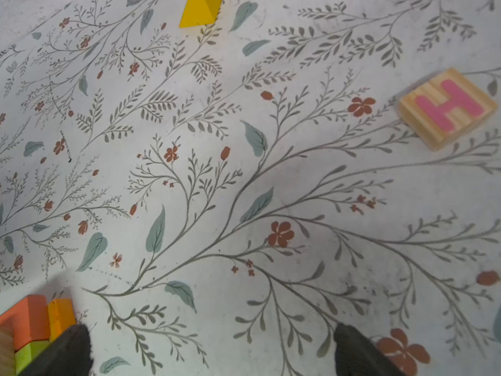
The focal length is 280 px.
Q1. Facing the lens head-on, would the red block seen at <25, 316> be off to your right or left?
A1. right

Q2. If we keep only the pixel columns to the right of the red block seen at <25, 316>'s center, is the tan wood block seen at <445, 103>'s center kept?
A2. yes

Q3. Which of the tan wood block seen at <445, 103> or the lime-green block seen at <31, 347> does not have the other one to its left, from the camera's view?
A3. the lime-green block

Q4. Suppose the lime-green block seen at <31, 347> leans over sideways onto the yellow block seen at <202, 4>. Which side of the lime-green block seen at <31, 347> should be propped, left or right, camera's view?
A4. right

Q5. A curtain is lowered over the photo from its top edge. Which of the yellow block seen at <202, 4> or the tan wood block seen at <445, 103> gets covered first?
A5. the yellow block

